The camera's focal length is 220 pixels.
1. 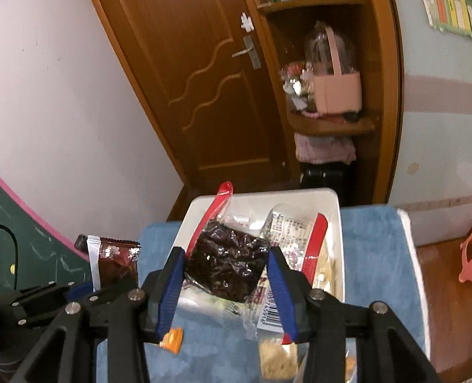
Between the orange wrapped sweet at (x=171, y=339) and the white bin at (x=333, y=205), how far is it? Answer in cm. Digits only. 40.5
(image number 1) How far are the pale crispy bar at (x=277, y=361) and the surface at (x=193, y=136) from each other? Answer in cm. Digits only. 142.1
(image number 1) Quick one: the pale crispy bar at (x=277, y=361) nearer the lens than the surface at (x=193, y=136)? Yes.
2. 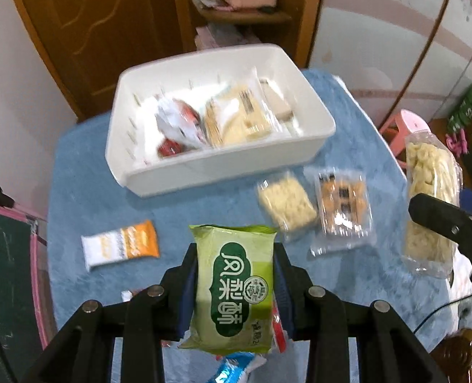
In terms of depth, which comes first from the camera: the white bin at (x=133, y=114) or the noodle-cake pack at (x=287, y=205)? noodle-cake pack
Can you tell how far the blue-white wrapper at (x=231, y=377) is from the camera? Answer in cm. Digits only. 19.4
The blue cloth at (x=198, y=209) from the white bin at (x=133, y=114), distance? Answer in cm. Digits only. 23.2
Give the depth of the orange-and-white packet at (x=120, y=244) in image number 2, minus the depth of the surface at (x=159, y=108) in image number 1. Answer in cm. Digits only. -107.9
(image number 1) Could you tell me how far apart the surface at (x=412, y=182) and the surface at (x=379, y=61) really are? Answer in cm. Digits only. 48.2
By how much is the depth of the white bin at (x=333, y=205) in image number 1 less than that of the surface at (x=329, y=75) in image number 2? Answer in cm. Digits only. 6.2
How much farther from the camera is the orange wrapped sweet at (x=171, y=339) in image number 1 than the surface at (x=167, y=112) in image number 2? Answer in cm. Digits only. 5.4
